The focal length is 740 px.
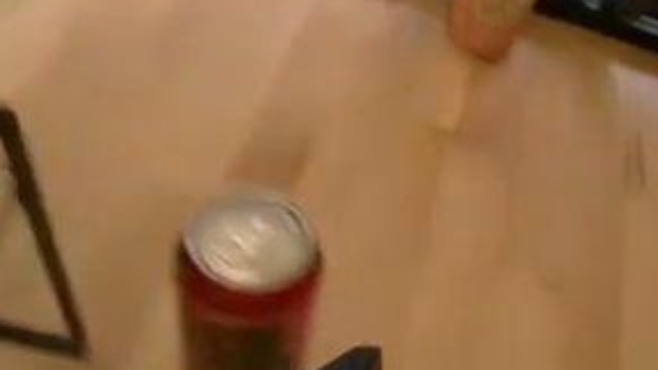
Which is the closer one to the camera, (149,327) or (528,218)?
(149,327)

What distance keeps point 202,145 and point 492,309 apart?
0.738ft

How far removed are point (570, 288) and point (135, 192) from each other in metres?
0.29

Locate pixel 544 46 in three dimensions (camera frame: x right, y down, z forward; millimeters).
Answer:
(195, -125, 655)

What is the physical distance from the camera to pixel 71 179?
0.50m

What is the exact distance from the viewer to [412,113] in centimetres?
57.7

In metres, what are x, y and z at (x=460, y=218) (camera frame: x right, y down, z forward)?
(0.093, 0.023, 0.516)

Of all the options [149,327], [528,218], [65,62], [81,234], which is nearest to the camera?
[149,327]

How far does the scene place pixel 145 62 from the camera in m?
0.57

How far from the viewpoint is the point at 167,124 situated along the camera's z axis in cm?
53.9

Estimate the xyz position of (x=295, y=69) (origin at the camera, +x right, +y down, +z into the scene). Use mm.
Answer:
(-22, -87, 591)

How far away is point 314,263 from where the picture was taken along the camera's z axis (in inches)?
13.10

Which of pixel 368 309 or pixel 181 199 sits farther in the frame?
pixel 181 199

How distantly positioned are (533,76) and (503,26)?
5.3 centimetres

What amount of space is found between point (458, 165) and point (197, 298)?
0.27 meters

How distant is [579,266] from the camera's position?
1.641 feet

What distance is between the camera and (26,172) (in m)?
0.31

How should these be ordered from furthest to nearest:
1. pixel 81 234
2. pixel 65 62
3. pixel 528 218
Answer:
1. pixel 65 62
2. pixel 528 218
3. pixel 81 234

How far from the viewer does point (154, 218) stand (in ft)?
1.60

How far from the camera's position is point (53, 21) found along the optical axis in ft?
1.93

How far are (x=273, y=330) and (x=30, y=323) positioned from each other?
0.17 metres

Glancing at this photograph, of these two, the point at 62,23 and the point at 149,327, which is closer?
the point at 149,327

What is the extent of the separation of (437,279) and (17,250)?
0.25 m
